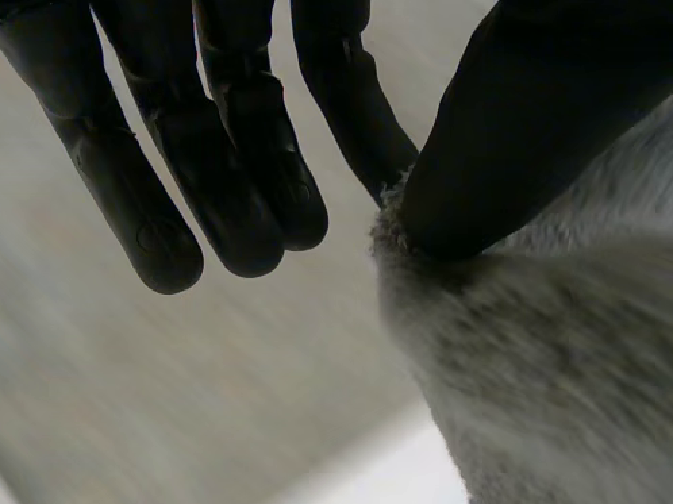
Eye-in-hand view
How far does the camera sit from the point at 39,165? (Unit: centimeters) Number only.
Answer: 55.7
Estimate the camera's range to the point at 304,484. (Unit: centimeters) Number only.
Answer: 61.8
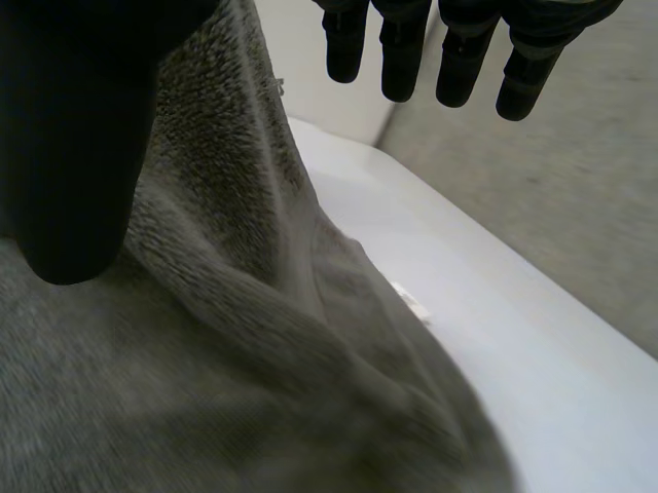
How far does the camera sit from the point at 380,230? (Unit: centimeters) Number only.
Answer: 44.2
Estimate the camera's range to the point at 488,54. (Unit: centimeters) Number only.
Answer: 67.3
